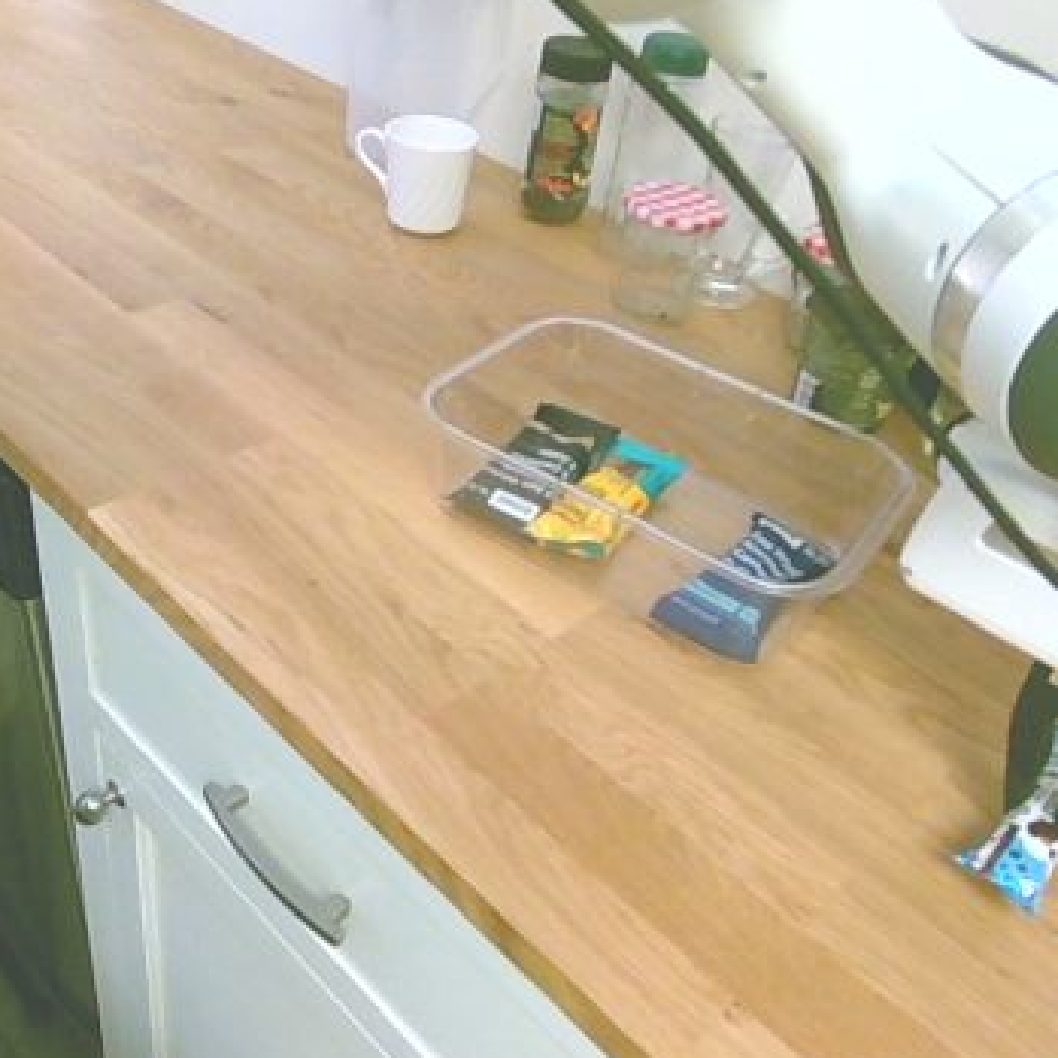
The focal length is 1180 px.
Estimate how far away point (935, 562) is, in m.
0.517
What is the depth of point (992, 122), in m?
0.386
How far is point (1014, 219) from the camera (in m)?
0.354
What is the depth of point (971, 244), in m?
0.365
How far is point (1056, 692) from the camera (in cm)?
50.6
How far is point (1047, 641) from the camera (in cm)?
49.2
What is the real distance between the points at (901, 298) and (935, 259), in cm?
2.3
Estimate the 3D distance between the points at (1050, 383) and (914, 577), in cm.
20.7
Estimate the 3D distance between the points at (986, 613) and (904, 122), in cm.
21.9
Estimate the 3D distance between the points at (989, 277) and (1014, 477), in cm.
15.0
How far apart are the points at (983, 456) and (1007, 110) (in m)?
0.153
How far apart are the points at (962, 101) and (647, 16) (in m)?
0.179
